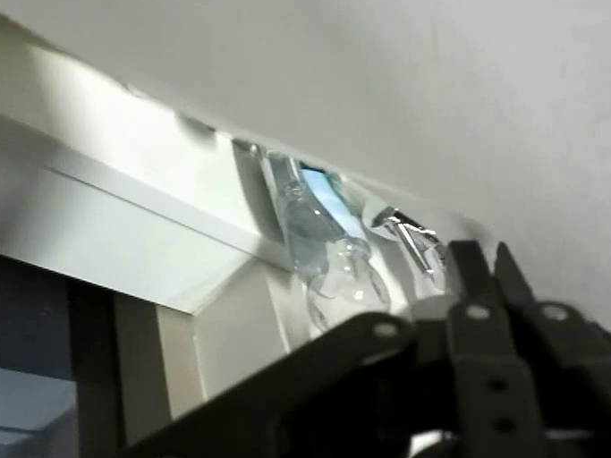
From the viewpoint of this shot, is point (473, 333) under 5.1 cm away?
No.
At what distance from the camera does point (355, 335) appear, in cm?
11.8 cm.
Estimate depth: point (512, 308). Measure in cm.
13.4 cm.
